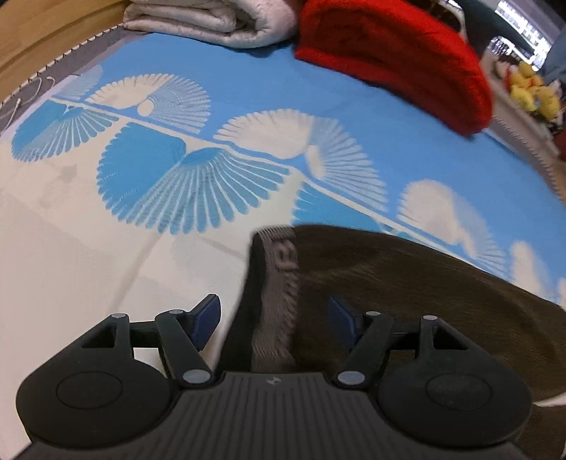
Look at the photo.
Q: Can you see the bed cover?
A: yep
Q: Locate the red blanket with one point.
A: [396, 59]
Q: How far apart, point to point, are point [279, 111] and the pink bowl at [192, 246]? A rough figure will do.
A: This photo doesn't show any pink bowl.
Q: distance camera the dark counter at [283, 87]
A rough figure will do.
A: I can't answer that: there isn't a dark counter in the photo.
Q: Looking at this photo, what's the depth of point [136, 60]? A rough figure will do.
A: roughly 46cm
Q: quick q: point [349, 37] under 82cm from the cam?
A: yep
Q: Where in the image do you see a folded grey blanket, and how far from the camera (in centimetres)?
A: [212, 17], 48cm
